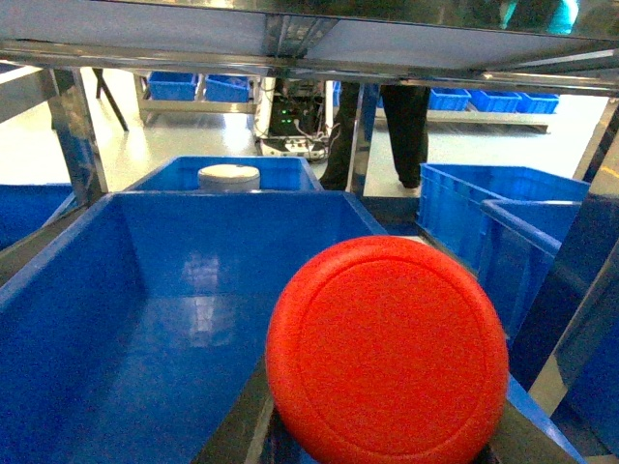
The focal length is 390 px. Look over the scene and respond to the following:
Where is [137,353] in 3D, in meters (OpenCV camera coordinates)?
(-0.227, 0.142, 0.490)

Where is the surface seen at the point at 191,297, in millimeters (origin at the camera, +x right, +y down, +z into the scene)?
(-197, 88, 611)

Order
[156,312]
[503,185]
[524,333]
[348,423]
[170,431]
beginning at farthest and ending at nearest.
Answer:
[503,185], [156,312], [170,431], [524,333], [348,423]

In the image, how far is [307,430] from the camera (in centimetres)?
6.1

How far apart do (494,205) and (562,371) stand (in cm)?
33.9

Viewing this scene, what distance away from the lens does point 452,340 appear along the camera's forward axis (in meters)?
0.063

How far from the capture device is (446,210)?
0.904 m

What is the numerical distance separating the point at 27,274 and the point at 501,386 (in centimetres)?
37.6

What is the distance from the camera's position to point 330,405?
0.202 feet

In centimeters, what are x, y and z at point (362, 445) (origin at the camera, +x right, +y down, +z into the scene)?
(0.7, 3.2, 6.0)

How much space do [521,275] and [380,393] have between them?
54.4cm

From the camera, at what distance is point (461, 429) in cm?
6.0

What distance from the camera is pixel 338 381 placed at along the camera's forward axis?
62 millimetres

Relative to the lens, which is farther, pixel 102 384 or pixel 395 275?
pixel 102 384

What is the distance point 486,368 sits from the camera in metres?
0.062

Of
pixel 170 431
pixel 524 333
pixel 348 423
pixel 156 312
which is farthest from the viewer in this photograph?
pixel 156 312

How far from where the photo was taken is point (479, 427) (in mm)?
61

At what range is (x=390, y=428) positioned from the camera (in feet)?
0.200

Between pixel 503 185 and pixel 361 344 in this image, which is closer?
pixel 361 344

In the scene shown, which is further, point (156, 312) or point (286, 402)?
point (156, 312)

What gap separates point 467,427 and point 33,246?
819mm
